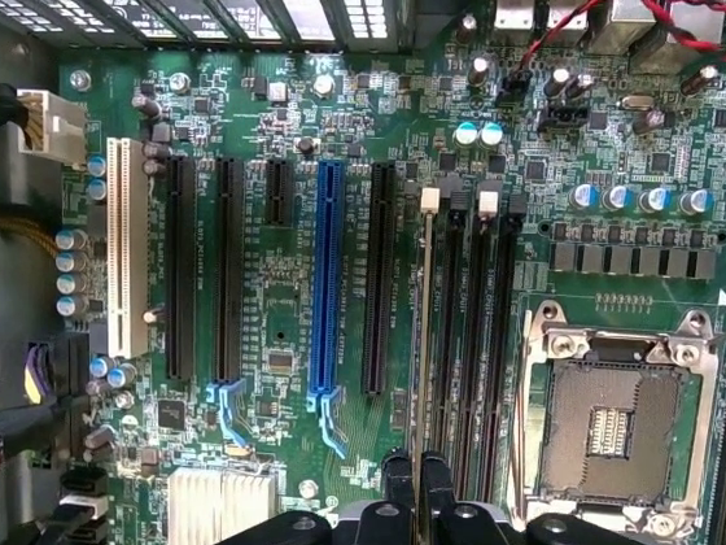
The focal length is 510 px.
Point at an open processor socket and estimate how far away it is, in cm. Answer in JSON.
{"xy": [609, 435], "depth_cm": 20.4}
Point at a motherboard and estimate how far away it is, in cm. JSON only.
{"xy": [280, 299], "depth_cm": 21.0}
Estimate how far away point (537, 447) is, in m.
0.206
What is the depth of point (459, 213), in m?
0.185
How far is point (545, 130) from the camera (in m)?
0.193
